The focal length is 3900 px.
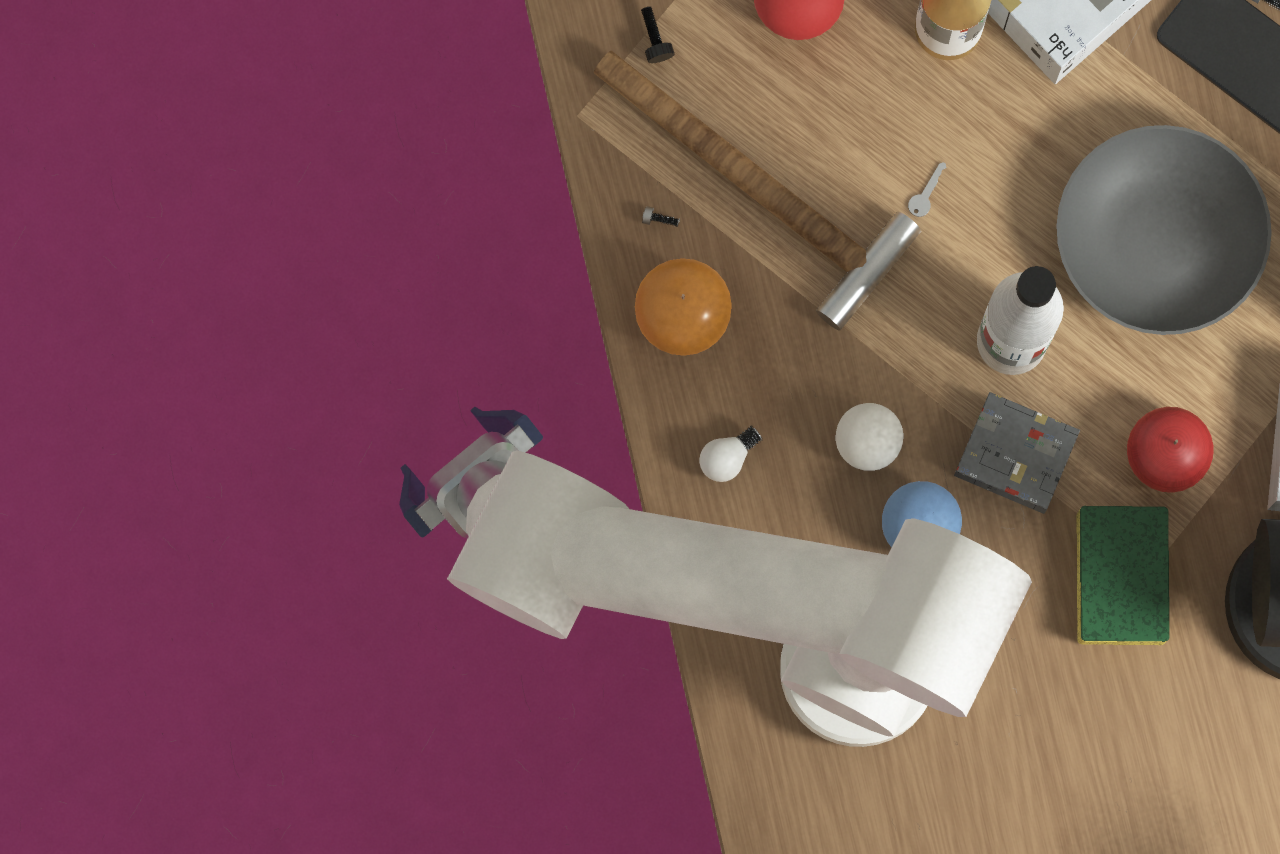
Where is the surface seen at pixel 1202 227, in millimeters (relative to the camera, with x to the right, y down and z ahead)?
(479, -170, 3318)

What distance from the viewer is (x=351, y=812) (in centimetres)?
405.2

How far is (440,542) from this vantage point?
409.9cm

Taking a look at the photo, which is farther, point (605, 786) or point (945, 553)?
point (605, 786)

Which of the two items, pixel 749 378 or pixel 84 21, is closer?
pixel 749 378

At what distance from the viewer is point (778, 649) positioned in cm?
326.5

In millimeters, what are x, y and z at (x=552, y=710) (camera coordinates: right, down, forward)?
(-91, 296, 4068)

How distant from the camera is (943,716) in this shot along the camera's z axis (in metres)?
3.255

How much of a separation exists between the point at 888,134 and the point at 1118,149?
0.644 feet

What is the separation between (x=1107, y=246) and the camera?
10.880 ft

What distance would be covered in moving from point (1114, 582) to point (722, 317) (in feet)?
1.291

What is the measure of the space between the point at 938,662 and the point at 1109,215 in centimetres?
71.7

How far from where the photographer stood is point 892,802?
3.243 metres

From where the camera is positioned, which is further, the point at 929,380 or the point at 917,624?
the point at 929,380

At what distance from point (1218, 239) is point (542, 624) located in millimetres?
765

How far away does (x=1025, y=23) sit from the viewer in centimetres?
329.4

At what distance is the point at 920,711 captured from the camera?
10.572 feet
